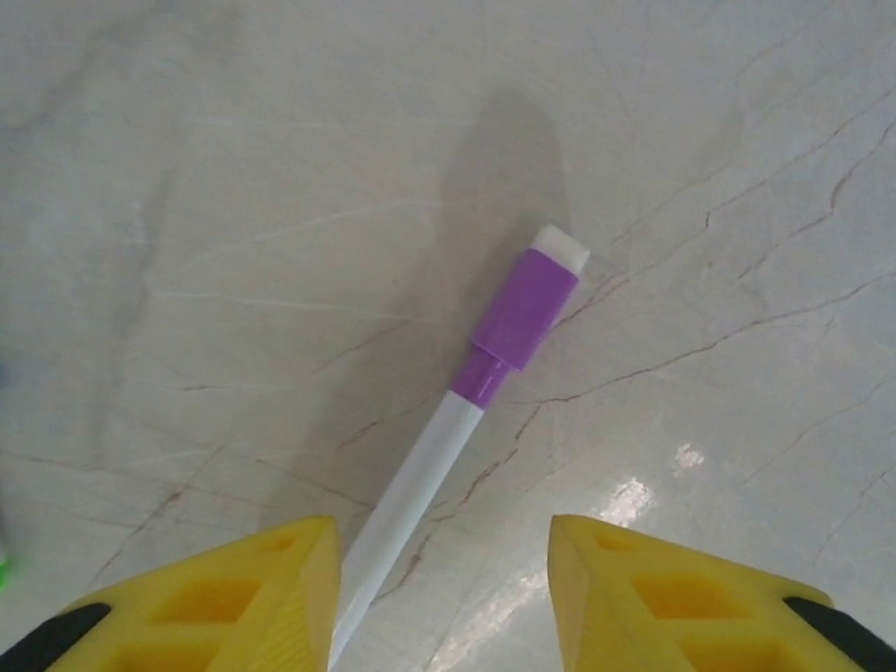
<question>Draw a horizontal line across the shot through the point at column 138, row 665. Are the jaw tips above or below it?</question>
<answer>In the shot, the jaw tips are above the point at column 138, row 665.</answer>
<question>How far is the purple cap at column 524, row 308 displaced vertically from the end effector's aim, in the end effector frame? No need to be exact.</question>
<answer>0.03 m up in the wrist view.</answer>
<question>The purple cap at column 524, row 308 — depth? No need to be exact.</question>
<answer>It's roughly 0.12 m from the lens.</answer>
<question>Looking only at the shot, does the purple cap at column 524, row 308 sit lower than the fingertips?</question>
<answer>No.</answer>
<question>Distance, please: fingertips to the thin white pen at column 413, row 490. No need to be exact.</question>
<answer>Distance is 0.03 m.</answer>
